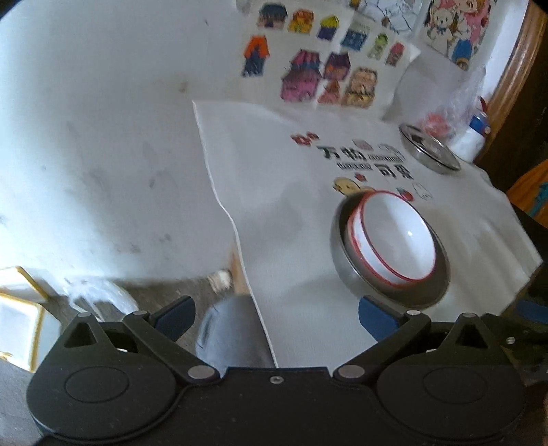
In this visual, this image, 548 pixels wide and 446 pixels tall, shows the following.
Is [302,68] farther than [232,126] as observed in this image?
Yes

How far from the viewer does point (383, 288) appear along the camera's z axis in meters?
0.181

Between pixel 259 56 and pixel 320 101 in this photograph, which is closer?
pixel 259 56

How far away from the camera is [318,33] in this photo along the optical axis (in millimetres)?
348

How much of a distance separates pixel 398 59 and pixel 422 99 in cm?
16.4

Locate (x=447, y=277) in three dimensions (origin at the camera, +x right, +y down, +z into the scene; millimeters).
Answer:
(161, 38, 201)

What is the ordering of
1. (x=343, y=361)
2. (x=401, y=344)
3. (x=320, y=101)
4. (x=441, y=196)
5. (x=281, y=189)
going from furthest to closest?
1. (x=320, y=101)
2. (x=441, y=196)
3. (x=281, y=189)
4. (x=343, y=361)
5. (x=401, y=344)

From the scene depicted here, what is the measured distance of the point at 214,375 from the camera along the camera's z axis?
0.058 meters

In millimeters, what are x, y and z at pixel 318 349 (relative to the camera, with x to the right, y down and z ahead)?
(34, 90, 190)

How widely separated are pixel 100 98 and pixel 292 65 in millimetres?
349

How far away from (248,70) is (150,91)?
0.575 ft

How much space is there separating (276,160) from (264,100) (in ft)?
0.629

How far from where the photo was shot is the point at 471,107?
44.9cm

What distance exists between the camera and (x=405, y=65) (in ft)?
1.426

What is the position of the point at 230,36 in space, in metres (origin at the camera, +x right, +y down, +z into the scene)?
(-0.074, -0.324, 0.319)

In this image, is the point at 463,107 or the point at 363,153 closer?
the point at 363,153

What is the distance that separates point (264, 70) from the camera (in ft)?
1.278

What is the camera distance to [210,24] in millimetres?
290

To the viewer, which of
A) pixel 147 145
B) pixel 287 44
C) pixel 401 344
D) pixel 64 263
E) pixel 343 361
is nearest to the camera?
pixel 401 344

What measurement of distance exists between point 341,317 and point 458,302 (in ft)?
0.556

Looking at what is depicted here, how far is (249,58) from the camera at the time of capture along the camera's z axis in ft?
1.186

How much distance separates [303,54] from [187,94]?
0.725ft

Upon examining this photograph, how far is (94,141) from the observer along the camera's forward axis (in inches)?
14.56
